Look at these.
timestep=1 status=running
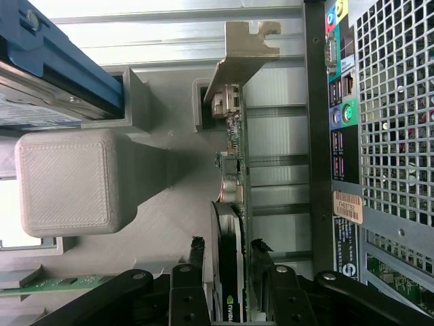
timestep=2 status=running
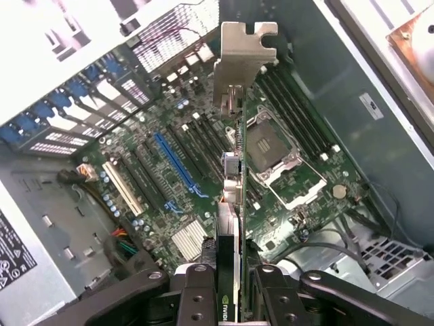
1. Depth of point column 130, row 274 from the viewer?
284 mm
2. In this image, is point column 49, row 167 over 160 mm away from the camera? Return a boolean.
True
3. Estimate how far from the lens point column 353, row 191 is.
378 mm
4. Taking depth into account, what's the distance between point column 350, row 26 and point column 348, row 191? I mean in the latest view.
224 mm
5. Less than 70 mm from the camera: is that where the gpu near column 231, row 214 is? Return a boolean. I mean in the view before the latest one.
False
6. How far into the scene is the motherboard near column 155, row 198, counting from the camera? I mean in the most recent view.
380 mm
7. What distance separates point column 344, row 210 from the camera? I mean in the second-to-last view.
182 mm
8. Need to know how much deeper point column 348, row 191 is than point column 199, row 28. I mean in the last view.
49 mm
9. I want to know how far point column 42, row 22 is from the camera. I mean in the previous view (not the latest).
90 mm
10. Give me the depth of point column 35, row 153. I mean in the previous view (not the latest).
70 mm
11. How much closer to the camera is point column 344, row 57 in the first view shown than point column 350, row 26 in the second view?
63 mm
